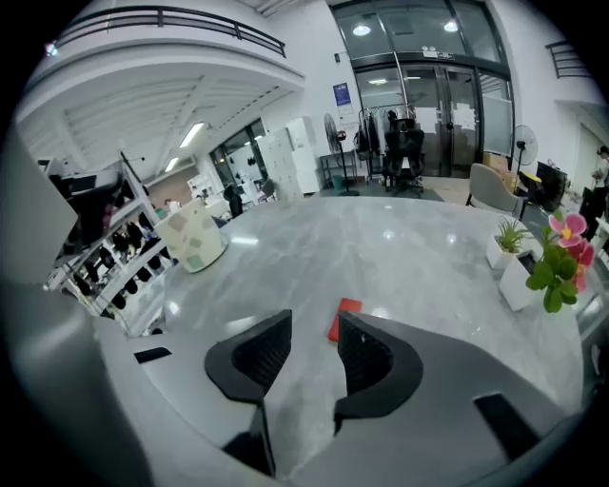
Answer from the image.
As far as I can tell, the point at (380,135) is 215.8cm from the camera.
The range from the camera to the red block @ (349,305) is 19.2cm.
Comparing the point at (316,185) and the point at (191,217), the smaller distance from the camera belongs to the point at (191,217).
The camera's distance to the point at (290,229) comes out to 44.7cm.
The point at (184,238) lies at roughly 33.4cm from the camera.
